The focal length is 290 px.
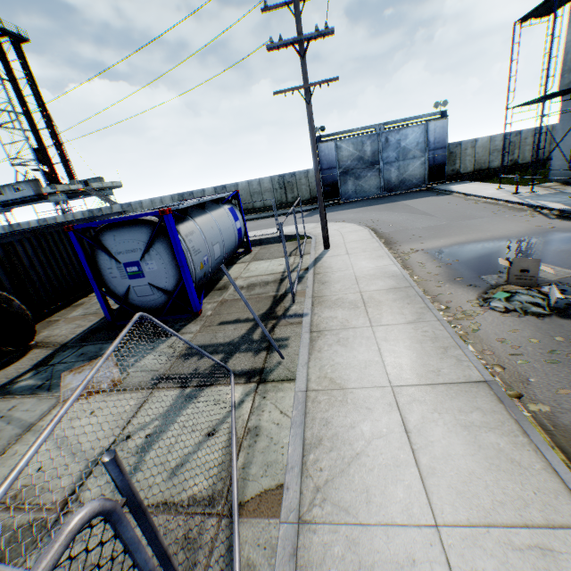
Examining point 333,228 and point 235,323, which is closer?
point 235,323

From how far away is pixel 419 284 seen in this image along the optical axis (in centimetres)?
810

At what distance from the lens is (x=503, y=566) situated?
93.6 inches

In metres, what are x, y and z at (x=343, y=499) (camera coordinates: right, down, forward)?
(0.62, 2.29, 3.06)

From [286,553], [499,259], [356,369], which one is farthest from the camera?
[499,259]

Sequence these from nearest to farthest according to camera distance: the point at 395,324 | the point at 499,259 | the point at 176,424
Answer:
the point at 176,424, the point at 395,324, the point at 499,259

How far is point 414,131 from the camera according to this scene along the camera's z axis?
2589 cm

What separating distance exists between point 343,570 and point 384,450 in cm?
130

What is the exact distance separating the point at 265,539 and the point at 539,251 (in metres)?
10.7

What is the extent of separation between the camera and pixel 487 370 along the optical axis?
461cm

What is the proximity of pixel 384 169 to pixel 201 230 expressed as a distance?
23791 millimetres

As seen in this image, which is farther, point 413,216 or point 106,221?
point 413,216

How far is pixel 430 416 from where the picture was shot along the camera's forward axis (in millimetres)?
3826

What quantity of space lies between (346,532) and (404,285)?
241 inches

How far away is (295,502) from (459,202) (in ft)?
66.5

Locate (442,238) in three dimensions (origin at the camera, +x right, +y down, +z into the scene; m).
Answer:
(6.45, -1.92, 11.70)

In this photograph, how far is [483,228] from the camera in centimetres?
1201

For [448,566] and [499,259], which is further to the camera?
[499,259]

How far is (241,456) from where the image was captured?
3.75 meters

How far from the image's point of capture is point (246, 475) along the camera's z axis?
11.4 feet

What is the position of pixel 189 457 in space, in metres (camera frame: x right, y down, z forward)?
(-1.30, 2.33, 3.87)

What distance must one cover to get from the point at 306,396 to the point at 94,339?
6.58 metres

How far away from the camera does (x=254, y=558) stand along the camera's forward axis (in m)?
2.71
